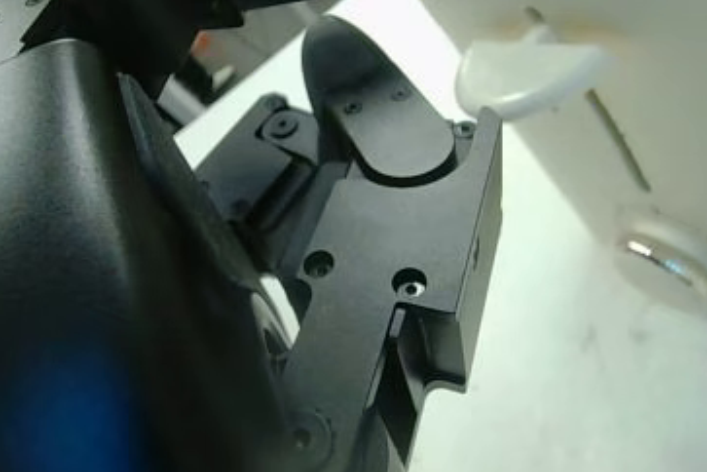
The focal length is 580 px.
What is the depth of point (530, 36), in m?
0.126
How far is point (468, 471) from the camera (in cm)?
21.5
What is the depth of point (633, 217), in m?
0.163
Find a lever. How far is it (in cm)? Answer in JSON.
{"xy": [536, 69], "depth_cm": 11.8}
